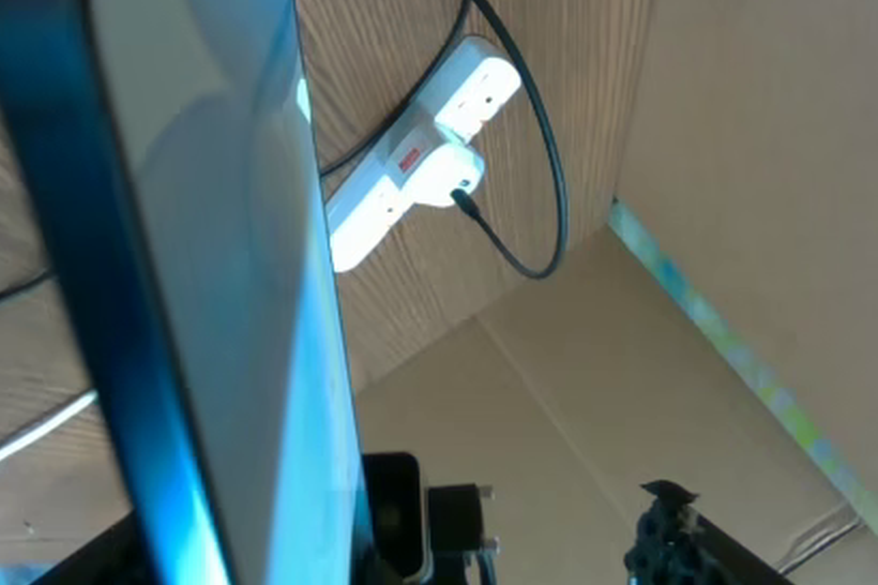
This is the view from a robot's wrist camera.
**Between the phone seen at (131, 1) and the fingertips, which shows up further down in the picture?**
the fingertips

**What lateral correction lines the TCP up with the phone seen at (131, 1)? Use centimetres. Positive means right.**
-1.8

